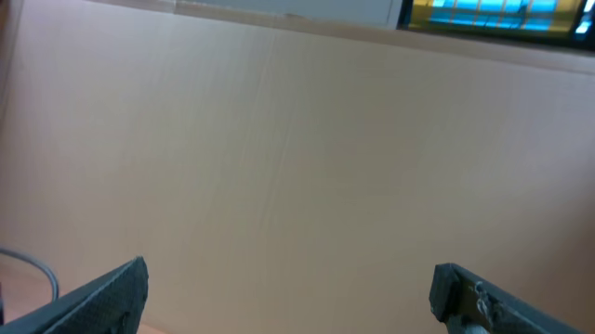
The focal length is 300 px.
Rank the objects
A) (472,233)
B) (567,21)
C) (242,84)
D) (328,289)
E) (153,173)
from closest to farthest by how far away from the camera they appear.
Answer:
(472,233) < (328,289) < (242,84) < (153,173) < (567,21)

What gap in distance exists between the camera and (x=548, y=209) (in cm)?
53.1

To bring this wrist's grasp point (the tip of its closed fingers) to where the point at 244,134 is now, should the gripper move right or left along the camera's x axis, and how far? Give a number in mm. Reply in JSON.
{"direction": "left", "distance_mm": 109}

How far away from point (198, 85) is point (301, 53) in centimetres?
25.0

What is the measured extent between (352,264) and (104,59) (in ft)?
2.551

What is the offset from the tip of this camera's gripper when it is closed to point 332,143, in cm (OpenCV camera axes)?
(7.8, -8.2, 52.9)

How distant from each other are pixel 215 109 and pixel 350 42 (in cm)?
32.9

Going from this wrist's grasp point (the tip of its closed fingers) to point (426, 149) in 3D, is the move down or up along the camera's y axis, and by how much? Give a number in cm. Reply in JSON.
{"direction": "up", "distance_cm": 6.7}

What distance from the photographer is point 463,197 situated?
1.850ft

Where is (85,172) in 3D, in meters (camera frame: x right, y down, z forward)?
(-0.536, 0.015, 0.765)

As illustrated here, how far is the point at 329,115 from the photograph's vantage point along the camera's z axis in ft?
2.053

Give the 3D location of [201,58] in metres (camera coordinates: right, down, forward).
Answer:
(-0.216, -0.249, 0.697)

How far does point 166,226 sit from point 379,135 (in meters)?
0.525

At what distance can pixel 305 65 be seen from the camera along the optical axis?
63.9 centimetres

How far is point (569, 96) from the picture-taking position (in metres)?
0.528

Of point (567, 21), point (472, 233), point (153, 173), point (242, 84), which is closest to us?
point (472, 233)

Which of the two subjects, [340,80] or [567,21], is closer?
[340,80]

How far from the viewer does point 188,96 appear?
0.703m

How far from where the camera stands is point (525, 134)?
1.779ft

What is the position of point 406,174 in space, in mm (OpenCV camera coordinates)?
(219, 17, 588)

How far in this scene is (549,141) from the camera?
1.749 ft

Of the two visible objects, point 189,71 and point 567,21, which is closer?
point 189,71

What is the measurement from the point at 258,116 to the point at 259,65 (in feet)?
0.372

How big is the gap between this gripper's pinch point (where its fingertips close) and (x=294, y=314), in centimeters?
60.7

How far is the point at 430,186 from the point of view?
0.578 m

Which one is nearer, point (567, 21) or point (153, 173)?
point (153, 173)

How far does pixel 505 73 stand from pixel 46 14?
111.2 centimetres
